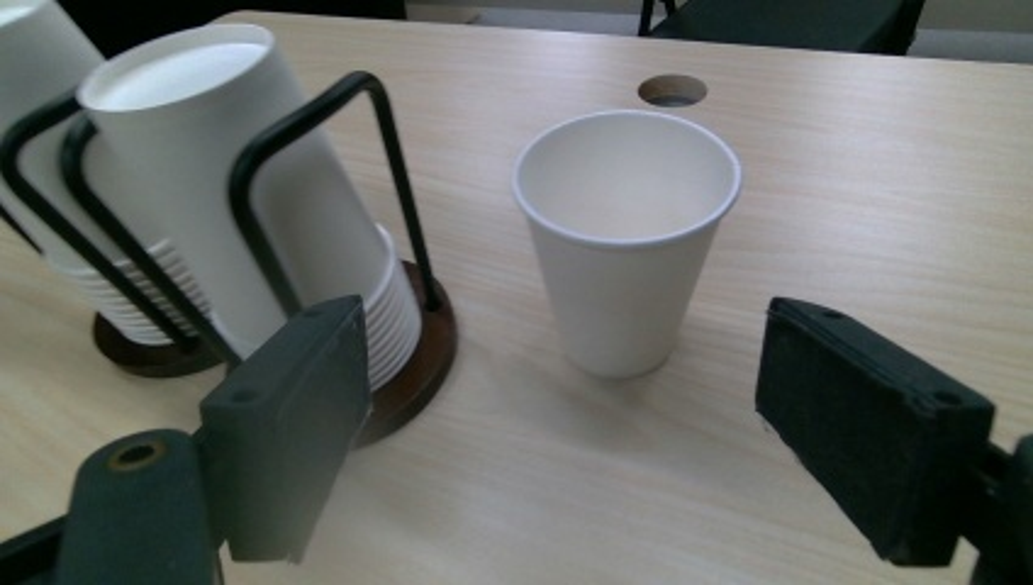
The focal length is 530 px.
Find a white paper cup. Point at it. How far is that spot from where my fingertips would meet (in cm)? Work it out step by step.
Where the fingertips would meet: pixel (557, 323), depth: about 11.2 cm
White paper cup: pixel (629, 176), depth: about 21.4 cm
Forward = object depth - fingertip depth = 21.4 - 11.2 = 10.2 cm
Right of the fingertips: about 3.7 cm
Down from the fingertips: about -5.3 cm
Total distance = sqrt(forward^2 + right^2 + down^2) = sqrt(10.2^2 + 3.7^2 + (-5.3)^2) = 12.1 cm
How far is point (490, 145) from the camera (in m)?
0.364
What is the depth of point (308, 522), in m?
0.073
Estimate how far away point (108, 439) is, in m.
0.239
